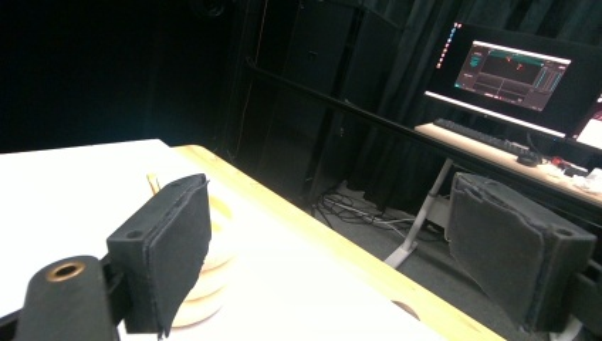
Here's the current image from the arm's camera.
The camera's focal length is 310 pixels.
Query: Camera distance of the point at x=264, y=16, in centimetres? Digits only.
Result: 137.8
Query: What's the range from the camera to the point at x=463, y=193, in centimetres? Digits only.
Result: 8.9
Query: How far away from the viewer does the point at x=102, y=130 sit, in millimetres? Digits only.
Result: 1196
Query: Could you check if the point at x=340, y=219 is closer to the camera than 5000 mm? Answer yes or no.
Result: Yes
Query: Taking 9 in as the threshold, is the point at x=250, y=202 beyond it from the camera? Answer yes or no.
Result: Yes
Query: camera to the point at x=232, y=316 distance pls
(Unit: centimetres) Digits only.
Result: 31.2
